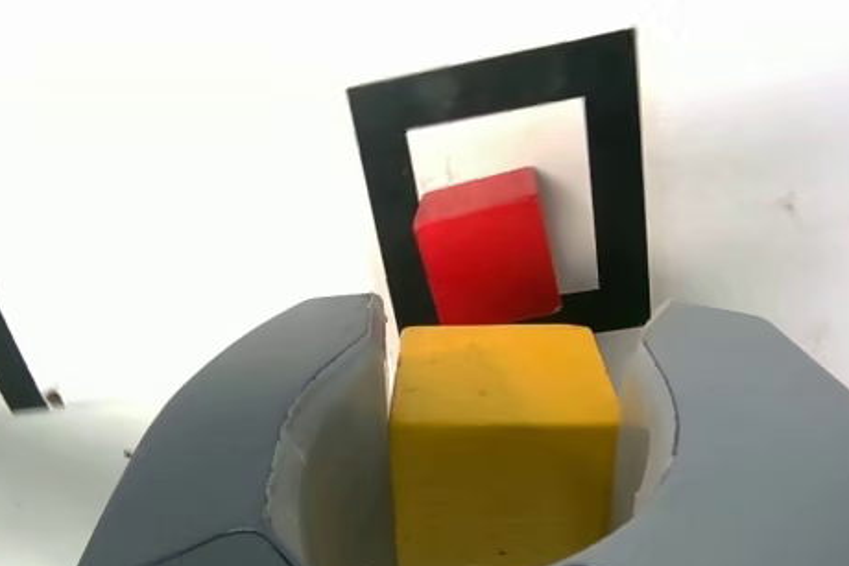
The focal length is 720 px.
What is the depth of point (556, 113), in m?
0.246
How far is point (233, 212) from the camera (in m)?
0.277
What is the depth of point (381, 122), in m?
0.255
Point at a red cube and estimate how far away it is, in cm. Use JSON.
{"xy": [482, 238], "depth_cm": 22.9}
